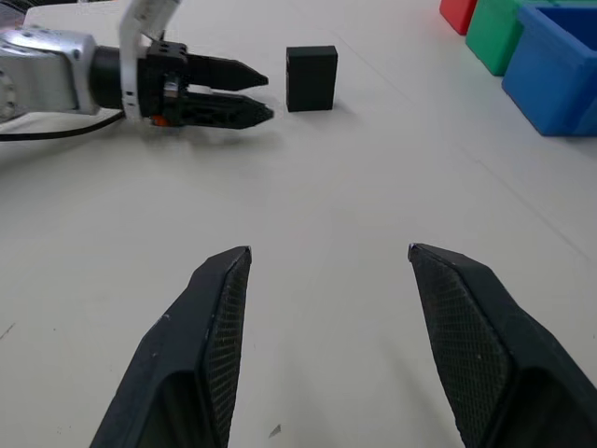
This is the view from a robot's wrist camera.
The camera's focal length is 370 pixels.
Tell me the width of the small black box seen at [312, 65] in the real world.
4.4 cm
